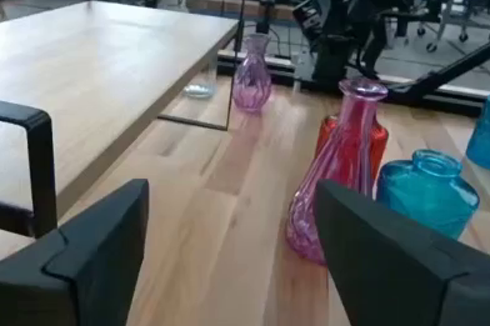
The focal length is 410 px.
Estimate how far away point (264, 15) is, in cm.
169.8
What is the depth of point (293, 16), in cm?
59.1
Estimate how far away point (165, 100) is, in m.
0.251
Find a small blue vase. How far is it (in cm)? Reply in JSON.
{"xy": [424, 190], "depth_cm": 28.8}
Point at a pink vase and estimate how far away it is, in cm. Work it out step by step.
Pixel: (340, 165)
Edges: (315, 159), (373, 183)
Span in pixels = sqrt((373 - 315)^2 + (183 - 159)^2) = 63 px
Physical span ≈ 4.5 cm
Distance = focal length * physical span / span in pixels = 410 * 4.5 / 63 = 29.3 cm
